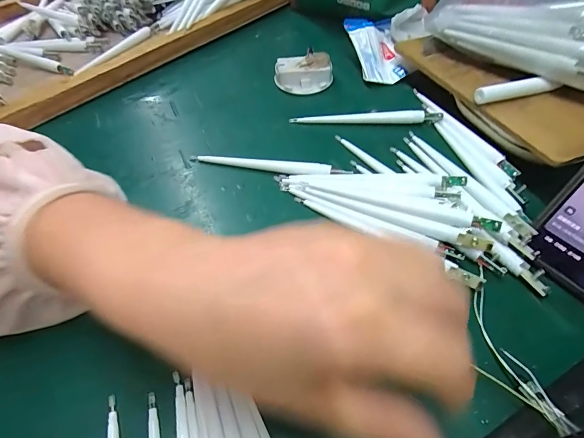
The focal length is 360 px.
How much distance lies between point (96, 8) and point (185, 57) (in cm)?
14.7

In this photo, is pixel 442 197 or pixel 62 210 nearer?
pixel 62 210

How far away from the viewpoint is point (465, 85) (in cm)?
32.8

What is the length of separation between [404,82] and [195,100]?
0.225m

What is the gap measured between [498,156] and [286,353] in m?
0.271

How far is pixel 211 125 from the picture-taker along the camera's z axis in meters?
0.357

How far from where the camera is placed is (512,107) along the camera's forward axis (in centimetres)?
29.7

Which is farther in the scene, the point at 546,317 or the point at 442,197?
the point at 442,197

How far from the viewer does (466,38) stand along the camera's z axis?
330mm

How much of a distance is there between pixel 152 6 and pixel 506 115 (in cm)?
45.6

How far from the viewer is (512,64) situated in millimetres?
314

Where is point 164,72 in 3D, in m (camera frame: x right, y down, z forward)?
(-0.149, -0.171, 0.422)

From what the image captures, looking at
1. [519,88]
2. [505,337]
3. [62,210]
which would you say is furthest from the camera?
[519,88]

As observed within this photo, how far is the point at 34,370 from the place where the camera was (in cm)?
22.5

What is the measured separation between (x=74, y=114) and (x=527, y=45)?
17.05 inches

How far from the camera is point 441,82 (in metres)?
0.335

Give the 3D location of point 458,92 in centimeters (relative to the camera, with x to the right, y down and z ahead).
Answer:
(15.0, -11.5, 32.6)

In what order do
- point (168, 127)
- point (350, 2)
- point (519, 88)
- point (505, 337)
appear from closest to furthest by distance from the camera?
point (505, 337) → point (519, 88) → point (168, 127) → point (350, 2)

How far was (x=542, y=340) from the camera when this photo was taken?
0.703 feet

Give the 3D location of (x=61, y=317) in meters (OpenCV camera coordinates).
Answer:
(-0.142, 0.061, 0.223)

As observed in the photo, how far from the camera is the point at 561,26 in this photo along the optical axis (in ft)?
0.911

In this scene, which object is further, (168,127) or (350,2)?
(350,2)

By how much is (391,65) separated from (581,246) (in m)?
0.268
